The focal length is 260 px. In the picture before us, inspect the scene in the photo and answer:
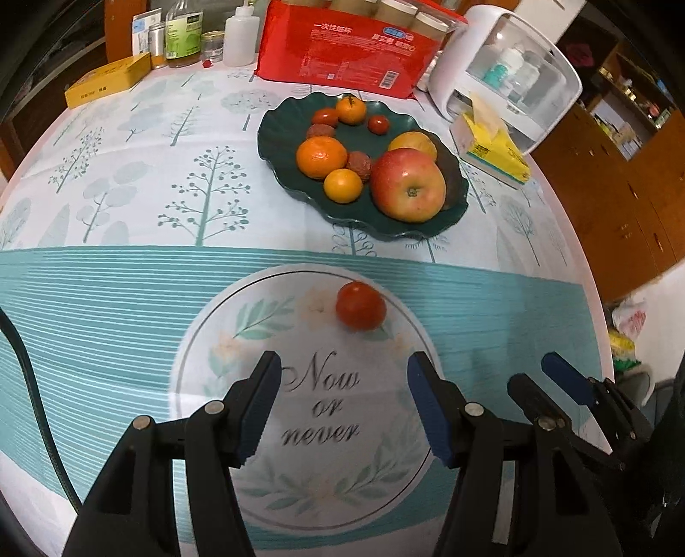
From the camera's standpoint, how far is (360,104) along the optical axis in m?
0.270

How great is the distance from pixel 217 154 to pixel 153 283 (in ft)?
0.498

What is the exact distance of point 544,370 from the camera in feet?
0.513

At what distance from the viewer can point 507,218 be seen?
322mm

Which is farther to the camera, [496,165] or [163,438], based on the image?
[496,165]

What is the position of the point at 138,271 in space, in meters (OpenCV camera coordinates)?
(-0.160, -0.015, 0.163)

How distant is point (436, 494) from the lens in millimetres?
156

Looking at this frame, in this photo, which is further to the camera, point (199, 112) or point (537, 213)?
point (537, 213)

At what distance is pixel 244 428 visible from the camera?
7.0 centimetres

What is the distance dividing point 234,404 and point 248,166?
0.229 metres

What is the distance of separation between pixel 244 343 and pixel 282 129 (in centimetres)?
22.5

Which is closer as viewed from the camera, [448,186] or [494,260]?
[448,186]

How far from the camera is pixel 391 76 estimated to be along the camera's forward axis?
0.335 meters

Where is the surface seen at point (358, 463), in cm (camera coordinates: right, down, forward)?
(1.2, 12.1, 15.6)

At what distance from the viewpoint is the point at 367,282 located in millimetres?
214

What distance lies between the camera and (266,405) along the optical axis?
92 mm

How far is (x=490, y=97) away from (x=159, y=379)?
0.587 m

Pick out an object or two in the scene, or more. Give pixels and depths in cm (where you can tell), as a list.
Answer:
- yellow tissue box (492,146): 31.3 cm
- flat yellow box (107,85)
- small red tomato (360,305): 17.6 cm
- white storage box (504,73)
- dark green wavy plate (454,214): 24.6 cm
- large apple (407,184): 20.0 cm
